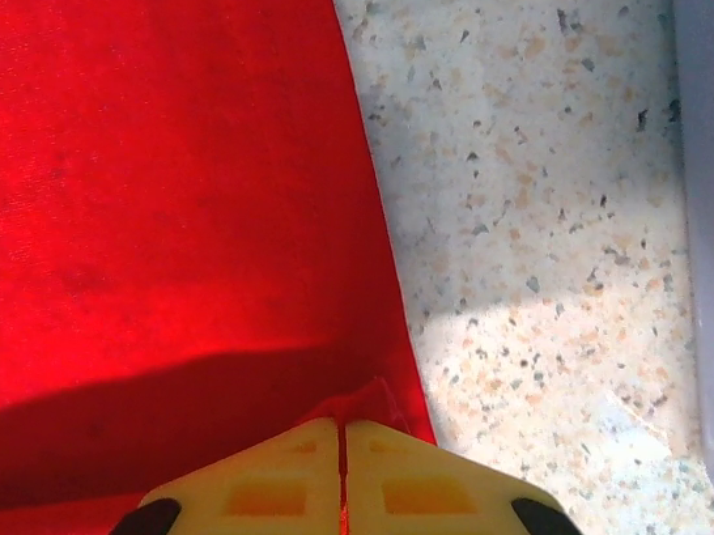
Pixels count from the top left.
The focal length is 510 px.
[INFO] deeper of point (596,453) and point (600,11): point (596,453)
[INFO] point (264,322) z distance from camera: 11.2 centimetres
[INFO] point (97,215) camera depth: 10.6 centimetres
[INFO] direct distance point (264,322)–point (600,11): 9.4 centimetres
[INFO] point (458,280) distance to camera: 11.3 centimetres
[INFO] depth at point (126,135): 10.2 centimetres
